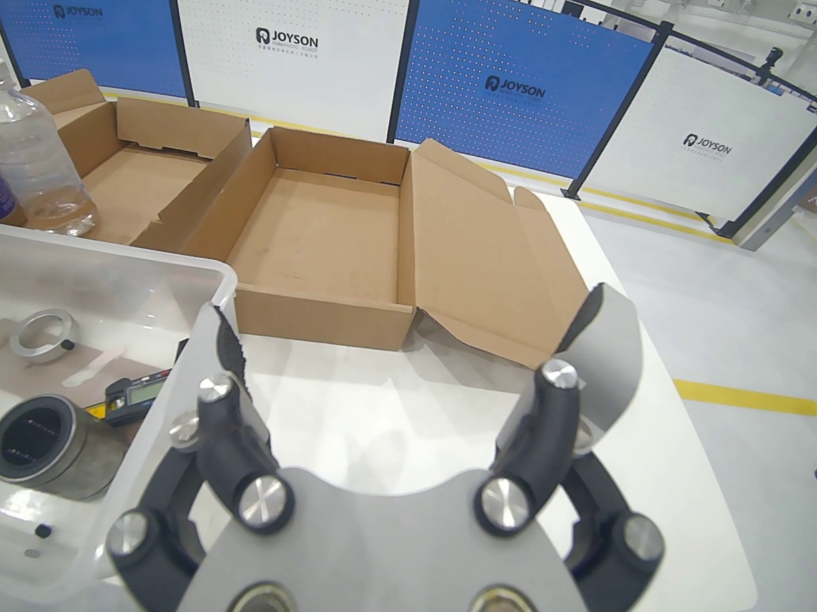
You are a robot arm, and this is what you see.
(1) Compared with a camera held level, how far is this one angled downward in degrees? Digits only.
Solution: 50
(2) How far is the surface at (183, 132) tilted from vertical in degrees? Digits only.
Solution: 22
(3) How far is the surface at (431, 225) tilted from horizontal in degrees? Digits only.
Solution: 17
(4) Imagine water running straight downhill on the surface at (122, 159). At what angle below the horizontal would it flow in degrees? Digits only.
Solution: 2
